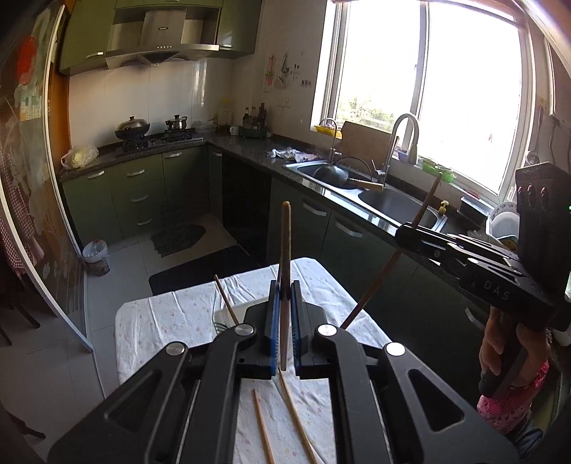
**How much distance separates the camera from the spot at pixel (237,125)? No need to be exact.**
approx. 198 centimeters

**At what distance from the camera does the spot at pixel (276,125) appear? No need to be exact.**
approx. 174 centimeters

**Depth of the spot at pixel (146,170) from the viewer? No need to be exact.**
approx. 138 centimeters

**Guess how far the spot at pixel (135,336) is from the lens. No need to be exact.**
approx. 36 centimeters

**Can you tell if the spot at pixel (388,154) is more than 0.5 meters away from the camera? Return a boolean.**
true

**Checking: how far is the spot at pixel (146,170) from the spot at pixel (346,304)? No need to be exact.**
approx. 162 centimeters

